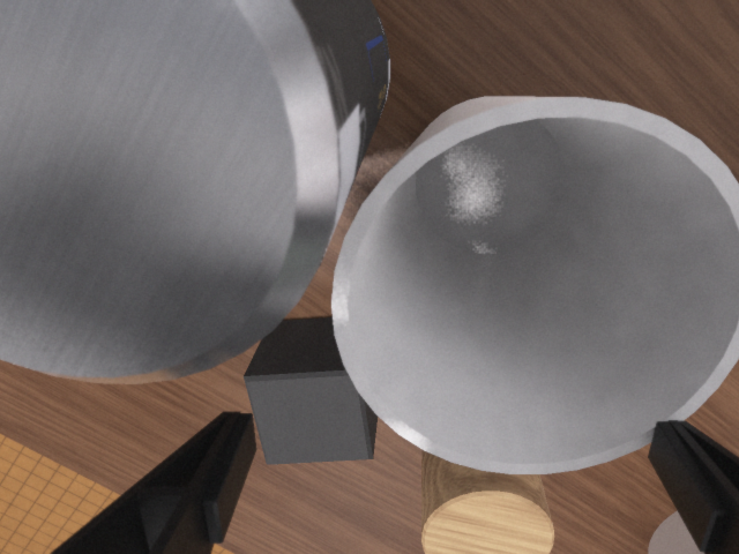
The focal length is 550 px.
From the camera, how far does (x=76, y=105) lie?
6.0 centimetres

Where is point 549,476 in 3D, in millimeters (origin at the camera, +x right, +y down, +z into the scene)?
(78, 87, 236)

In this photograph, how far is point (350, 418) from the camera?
18.3cm

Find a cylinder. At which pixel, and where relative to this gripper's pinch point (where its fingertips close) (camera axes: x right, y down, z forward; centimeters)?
(482, 510), offset (1.9, 4.3, 6.4)

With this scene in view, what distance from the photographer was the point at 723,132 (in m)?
0.169

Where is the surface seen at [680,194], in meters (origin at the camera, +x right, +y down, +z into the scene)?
(0.061, -0.016, 0.105)

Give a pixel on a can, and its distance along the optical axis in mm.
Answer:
(134, 173), 63 mm

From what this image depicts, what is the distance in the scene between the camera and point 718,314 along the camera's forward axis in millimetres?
103

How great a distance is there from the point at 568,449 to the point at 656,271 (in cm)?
4.6

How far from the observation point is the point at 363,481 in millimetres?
246

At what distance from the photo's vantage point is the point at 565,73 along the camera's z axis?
0.166 m

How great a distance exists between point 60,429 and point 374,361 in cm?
19.1

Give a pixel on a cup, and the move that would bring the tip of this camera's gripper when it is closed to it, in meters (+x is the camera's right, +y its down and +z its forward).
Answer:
(546,283), offset (0.037, -0.030, 0.054)

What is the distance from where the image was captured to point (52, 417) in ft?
0.798

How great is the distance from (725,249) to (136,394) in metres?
0.217

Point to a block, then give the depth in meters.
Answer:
(307, 397), 0.181 meters

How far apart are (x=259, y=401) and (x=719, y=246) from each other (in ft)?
0.456

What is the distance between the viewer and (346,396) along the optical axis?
179 mm
